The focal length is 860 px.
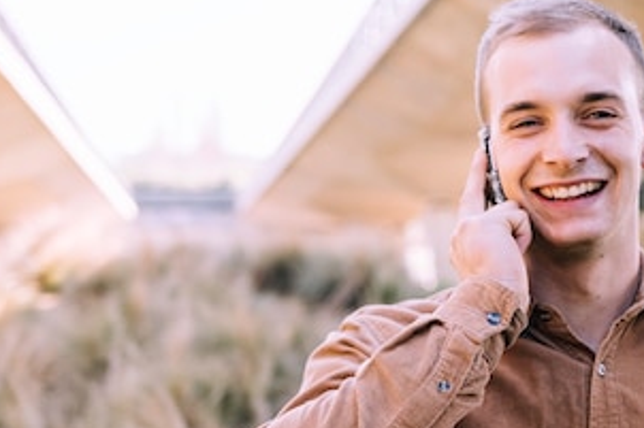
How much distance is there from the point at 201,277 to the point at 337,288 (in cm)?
182

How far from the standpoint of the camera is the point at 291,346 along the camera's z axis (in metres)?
7.68

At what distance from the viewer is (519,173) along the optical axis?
173 cm

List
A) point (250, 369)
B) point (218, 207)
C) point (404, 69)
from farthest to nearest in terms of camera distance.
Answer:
point (218, 207)
point (404, 69)
point (250, 369)

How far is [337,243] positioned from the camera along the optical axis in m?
14.2

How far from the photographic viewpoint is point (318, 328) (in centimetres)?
830

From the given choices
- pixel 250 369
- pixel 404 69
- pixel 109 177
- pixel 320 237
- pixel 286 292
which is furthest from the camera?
pixel 109 177

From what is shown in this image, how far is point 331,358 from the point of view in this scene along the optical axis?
177cm

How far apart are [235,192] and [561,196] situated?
2508 inches

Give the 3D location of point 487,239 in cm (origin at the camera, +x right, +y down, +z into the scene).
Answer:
(31, 5, 159)

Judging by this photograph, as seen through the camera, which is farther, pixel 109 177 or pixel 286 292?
pixel 109 177

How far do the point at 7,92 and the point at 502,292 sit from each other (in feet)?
55.8

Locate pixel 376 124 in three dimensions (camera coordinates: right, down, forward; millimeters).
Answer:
(1519, -2454, 23744)

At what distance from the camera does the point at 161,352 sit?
23.8 feet

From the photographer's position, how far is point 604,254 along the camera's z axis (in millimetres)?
1761

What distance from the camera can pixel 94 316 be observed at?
8.57 metres

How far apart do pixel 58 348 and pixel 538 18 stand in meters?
6.41

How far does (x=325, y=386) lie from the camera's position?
5.48 feet

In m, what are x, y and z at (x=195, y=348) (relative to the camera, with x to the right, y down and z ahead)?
(-1.06, 1.15, 7.56)

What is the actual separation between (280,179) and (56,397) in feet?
92.7

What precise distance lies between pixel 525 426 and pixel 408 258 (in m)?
12.4

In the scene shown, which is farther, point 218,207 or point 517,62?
point 218,207

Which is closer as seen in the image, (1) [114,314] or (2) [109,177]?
(1) [114,314]
